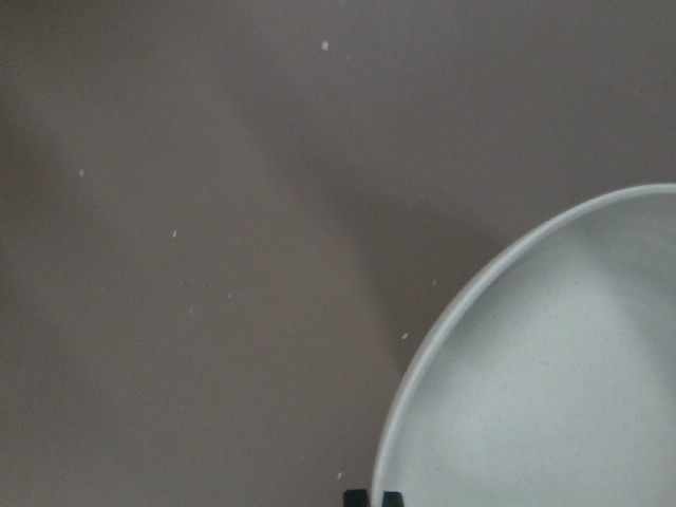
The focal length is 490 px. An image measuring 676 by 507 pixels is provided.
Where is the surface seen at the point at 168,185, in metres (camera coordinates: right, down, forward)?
(-0.075, -0.031, 0.216)

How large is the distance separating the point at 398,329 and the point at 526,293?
0.069 m

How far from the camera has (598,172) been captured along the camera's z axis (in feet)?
0.840

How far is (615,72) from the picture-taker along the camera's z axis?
25.6 cm

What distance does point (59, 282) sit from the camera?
209 mm

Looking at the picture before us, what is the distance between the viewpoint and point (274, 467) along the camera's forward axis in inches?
8.94

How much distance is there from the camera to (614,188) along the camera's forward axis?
258mm

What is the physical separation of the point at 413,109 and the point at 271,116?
6.8 cm

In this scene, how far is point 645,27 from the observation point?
259 millimetres

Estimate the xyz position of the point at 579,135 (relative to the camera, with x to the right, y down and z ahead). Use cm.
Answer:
(12.4, -6.2, 25.3)

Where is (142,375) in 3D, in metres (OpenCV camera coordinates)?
(-0.086, 0.052, 0.216)

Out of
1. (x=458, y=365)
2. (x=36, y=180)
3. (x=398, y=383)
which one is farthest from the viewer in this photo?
(x=398, y=383)

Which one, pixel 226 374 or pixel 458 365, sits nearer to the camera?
pixel 458 365

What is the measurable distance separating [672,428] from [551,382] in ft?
0.212

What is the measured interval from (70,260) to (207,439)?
0.099 m

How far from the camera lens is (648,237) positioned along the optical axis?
0.193 meters

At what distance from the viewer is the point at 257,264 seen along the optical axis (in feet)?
0.735

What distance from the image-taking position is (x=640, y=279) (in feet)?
0.641

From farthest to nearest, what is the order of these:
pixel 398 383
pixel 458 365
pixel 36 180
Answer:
pixel 398 383 > pixel 36 180 > pixel 458 365

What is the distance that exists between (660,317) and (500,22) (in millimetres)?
156

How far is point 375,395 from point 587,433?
0.091m

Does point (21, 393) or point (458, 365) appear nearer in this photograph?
point (458, 365)

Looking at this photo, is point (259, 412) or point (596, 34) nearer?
point (259, 412)
